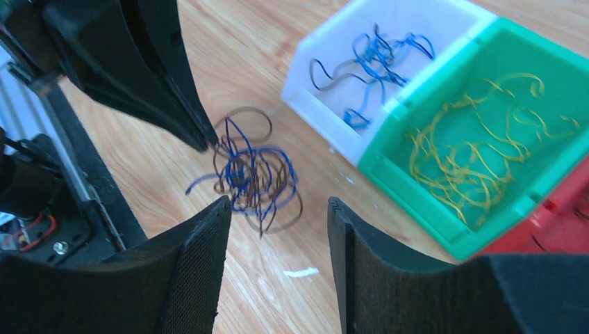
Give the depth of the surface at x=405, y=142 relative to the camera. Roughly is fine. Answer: 29 cm
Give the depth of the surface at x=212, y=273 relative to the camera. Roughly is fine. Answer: 11 cm
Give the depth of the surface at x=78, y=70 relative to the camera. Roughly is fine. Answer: 14 cm
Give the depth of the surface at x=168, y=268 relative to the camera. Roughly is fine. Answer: 7 cm
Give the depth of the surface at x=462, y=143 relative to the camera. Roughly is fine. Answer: 30 cm
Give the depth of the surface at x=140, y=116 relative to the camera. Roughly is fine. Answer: 19 cm
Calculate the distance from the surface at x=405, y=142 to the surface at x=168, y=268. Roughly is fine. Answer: 27 cm
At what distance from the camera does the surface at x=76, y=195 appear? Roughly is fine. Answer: 38 cm
